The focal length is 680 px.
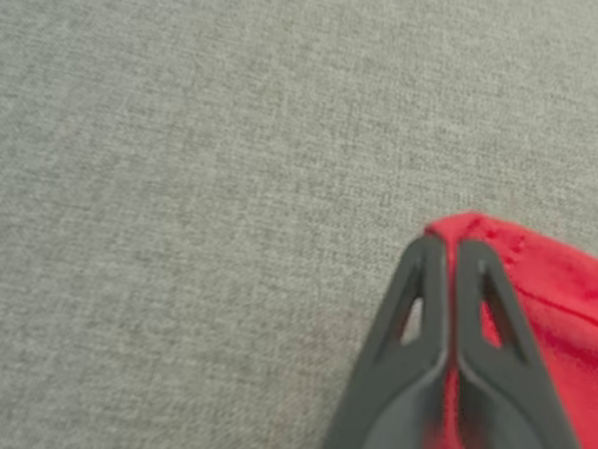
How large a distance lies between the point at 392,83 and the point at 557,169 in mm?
49

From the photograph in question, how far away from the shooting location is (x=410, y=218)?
0.487ft

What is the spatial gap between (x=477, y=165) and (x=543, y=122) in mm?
30

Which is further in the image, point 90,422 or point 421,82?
point 421,82

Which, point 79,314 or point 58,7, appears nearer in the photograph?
point 79,314

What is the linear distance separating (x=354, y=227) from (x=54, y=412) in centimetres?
6.5

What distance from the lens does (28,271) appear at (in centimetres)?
13.0

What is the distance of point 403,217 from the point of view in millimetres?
149

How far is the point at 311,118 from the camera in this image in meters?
0.16

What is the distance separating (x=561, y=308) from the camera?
5.25 inches

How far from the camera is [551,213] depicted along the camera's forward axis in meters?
0.15

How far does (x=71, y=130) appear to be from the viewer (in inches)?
5.96

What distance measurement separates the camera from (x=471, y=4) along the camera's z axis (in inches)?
8.27

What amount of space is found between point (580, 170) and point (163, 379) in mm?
114

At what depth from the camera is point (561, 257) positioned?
5.41 inches

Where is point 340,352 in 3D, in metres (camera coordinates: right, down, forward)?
(0.008, 0.024, 0.126)

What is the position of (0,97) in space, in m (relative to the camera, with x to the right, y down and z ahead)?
(-0.061, -0.027, 0.155)

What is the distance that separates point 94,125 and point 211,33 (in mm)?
43

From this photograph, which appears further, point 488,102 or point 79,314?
point 488,102

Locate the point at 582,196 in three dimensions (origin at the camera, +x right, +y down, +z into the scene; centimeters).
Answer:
(7.1, -0.7, 16.1)
